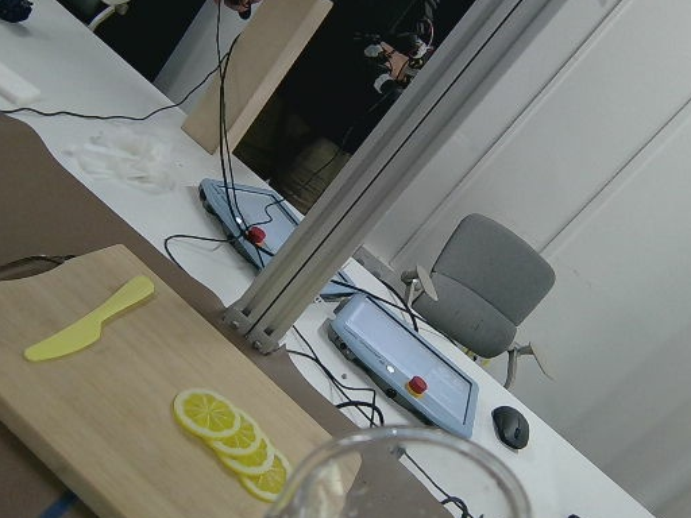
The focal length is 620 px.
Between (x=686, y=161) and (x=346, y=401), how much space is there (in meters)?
1.93

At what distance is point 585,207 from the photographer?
7.905 feet

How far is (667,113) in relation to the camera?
225.3cm

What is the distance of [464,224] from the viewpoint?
6.907 ft

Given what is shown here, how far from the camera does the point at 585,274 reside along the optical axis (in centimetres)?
248.3

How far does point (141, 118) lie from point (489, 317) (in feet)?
4.59

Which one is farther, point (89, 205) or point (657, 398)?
point (657, 398)

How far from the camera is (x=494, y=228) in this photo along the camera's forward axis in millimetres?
2116

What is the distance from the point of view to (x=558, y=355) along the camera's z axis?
2.61 meters

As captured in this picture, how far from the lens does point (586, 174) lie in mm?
2380

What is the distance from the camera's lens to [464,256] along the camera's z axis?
215.3 cm

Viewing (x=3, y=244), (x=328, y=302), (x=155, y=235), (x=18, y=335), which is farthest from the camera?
(x=328, y=302)

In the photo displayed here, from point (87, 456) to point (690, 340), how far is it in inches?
99.87

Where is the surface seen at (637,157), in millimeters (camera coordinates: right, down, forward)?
(1085, -379, 2314)

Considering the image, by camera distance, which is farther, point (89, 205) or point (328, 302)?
point (328, 302)

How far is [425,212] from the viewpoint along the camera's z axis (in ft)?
8.46

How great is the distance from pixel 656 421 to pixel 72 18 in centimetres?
252.6

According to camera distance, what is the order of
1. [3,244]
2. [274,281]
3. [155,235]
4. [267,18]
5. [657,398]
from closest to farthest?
[3,244] → [274,281] → [155,235] → [267,18] → [657,398]

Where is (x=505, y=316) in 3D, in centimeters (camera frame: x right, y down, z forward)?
(57.5, 20.6, 224.6)

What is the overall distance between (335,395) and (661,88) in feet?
6.33

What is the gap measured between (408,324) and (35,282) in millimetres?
804

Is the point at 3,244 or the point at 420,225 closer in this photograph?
the point at 3,244

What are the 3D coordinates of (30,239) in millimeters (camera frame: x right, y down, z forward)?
(-300, -19, 593)
